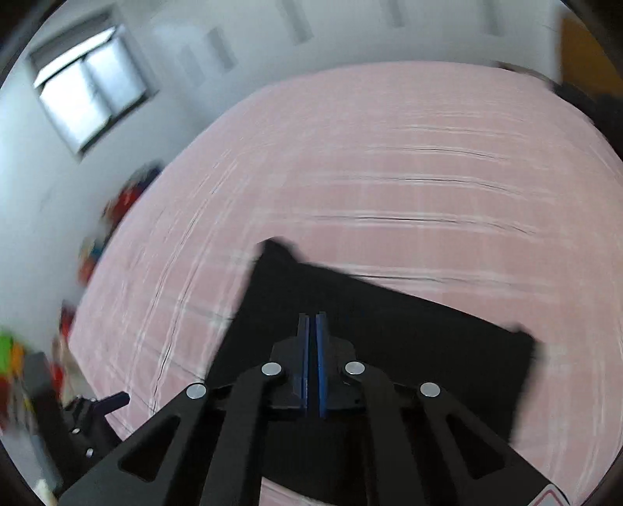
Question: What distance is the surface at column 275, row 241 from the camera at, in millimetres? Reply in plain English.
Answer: In camera coordinates, the surface at column 275, row 241 has a depth of 283mm.

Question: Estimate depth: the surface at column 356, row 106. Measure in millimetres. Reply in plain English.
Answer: The distance between the lens and the surface at column 356, row 106 is 447mm.

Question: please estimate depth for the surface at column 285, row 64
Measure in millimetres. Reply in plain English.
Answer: The estimated depth of the surface at column 285, row 64 from the camera is 1392mm.

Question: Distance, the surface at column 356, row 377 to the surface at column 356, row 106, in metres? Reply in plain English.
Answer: The distance separating the surface at column 356, row 377 and the surface at column 356, row 106 is roughly 0.536m.

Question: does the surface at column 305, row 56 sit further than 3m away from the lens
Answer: No.

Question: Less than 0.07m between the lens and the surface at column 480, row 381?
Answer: No.

